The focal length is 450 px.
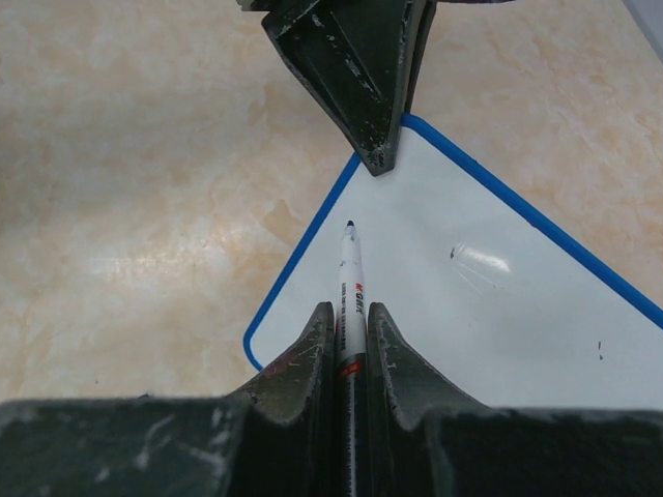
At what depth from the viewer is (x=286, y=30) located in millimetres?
196

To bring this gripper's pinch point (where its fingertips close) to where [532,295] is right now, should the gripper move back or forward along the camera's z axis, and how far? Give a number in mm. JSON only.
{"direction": "forward", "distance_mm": 67}

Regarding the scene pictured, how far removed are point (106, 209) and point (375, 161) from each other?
270 mm

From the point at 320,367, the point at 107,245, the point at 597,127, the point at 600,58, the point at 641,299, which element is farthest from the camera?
the point at 600,58

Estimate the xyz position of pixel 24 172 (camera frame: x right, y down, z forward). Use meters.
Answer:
(-0.258, -0.064, 0.397)

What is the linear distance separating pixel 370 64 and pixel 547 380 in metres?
0.182

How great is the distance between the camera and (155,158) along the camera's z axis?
0.406m

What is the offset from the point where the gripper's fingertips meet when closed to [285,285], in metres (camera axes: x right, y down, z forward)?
(-0.036, 0.001, 0.135)

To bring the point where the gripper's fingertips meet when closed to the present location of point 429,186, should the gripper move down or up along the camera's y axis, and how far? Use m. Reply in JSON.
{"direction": "up", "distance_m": 0.053}

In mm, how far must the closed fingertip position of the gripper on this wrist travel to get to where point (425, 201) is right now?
100

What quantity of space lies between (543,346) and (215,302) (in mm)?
248

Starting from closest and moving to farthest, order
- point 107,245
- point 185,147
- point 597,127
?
point 107,245
point 185,147
point 597,127

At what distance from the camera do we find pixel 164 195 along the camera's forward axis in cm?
39.5

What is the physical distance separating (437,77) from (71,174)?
1.158ft

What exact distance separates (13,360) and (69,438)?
1.265 feet

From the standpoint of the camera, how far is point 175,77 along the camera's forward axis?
1.431 ft

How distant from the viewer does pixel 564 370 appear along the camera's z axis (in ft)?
0.721

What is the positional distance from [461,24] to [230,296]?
0.378 meters

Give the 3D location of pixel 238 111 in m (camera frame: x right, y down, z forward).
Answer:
(-0.086, -0.128, 0.427)

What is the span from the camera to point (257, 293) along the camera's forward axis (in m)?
0.370

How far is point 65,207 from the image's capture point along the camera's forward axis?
38.8 centimetres

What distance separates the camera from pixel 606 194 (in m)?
0.417

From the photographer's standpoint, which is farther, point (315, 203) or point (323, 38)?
point (315, 203)

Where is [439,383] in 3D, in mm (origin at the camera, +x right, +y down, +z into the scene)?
(20, 24, 79)

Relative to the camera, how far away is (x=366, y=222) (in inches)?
9.82

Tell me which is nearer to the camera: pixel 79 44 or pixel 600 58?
pixel 79 44

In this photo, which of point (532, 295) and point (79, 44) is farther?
point (79, 44)
